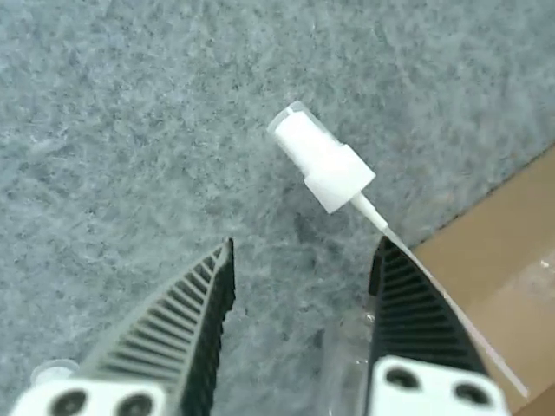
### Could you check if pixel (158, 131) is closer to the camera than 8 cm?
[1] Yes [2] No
2

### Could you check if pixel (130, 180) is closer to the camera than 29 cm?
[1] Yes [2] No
1

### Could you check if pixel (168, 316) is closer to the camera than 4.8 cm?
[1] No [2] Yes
1

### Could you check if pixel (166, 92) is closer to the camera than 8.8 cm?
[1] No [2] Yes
1

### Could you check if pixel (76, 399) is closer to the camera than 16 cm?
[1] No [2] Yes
2

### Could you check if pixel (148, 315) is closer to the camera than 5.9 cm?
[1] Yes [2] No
2

